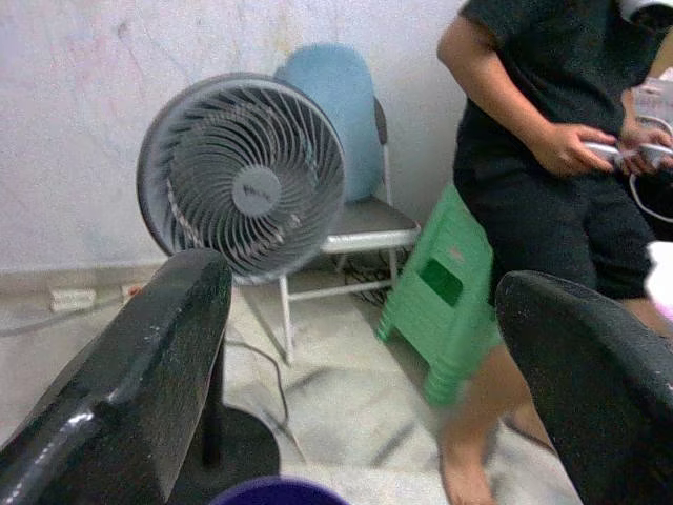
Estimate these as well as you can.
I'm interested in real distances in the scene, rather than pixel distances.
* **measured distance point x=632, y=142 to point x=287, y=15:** 35.6 in
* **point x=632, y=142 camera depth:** 37.2 in
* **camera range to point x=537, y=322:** 3.4 in
